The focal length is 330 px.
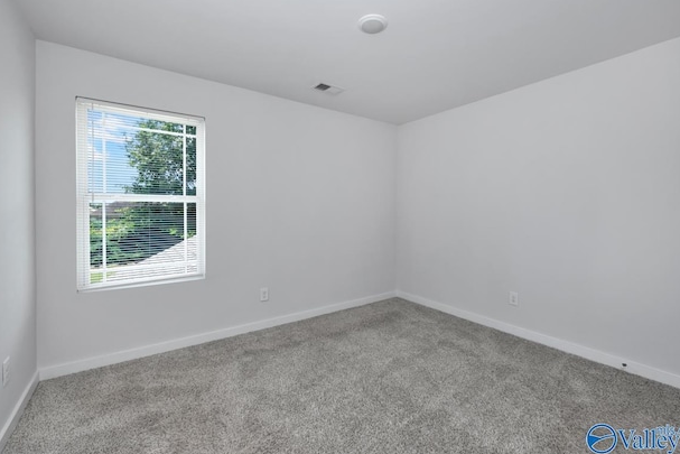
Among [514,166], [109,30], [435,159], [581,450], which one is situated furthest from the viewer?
[435,159]

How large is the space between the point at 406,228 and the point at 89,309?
3.33 meters

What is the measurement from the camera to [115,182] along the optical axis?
256 centimetres

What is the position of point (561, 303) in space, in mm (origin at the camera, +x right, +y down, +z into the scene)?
(1911, 655, 2779)

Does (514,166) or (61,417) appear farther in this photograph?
(514,166)

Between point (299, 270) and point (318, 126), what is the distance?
63.1 inches

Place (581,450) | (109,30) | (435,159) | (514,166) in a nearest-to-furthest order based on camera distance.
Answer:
(581,450)
(109,30)
(514,166)
(435,159)

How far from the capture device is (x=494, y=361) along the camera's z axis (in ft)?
8.38

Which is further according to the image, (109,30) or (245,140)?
(245,140)

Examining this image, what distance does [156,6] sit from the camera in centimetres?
189

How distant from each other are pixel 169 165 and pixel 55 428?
1909 mm

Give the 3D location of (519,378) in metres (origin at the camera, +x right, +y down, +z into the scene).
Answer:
(1.28, 1.07, 2.30)

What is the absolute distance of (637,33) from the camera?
2078 millimetres

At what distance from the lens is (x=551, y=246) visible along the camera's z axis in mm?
2834

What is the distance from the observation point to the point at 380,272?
4253 millimetres

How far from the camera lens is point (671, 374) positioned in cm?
221

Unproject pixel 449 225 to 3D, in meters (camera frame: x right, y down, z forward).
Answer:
(1.26, -0.01, 3.72)

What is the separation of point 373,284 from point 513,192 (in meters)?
1.96

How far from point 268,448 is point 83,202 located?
2174 mm

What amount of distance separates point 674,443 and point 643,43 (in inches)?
97.3

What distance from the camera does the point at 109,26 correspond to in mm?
2089

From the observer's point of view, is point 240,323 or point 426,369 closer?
point 426,369

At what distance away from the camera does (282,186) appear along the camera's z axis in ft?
11.0
